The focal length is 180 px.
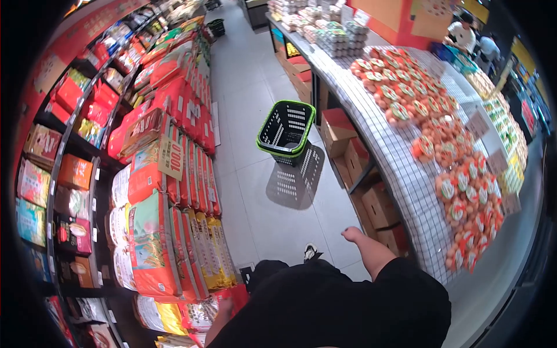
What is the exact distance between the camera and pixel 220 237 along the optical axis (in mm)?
1508

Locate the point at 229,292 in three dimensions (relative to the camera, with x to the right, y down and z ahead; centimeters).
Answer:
(-43.6, 88.4, 108.6)

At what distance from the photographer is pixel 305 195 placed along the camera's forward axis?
1.640 meters

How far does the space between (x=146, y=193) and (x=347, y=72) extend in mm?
1461

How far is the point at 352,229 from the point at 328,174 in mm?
1003

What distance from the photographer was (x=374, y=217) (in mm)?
1269

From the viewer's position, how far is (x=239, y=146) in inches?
74.94

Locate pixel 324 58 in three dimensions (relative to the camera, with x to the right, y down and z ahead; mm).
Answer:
(261, -799, 1000)

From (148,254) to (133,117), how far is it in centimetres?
147.8

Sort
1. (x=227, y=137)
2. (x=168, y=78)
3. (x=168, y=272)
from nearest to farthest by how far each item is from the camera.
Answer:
(x=168, y=272) < (x=168, y=78) < (x=227, y=137)

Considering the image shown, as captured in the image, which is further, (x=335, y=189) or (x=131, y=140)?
(x=335, y=189)

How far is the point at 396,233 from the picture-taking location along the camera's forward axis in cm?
100.7

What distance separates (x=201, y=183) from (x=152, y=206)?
0.645 metres

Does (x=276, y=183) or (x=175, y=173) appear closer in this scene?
(x=175, y=173)

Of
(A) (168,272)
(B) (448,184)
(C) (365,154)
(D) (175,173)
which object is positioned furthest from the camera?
(C) (365,154)

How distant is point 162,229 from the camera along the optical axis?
776 mm

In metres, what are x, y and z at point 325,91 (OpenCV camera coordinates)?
(0.314, -0.693, 1.312)

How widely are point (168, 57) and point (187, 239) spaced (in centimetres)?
201.7

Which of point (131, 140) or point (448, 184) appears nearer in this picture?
point (448, 184)

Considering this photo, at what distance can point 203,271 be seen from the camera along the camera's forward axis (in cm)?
104.0

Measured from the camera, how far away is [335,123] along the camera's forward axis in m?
1.330

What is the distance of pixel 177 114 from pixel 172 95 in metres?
0.196

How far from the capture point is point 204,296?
87.3 centimetres
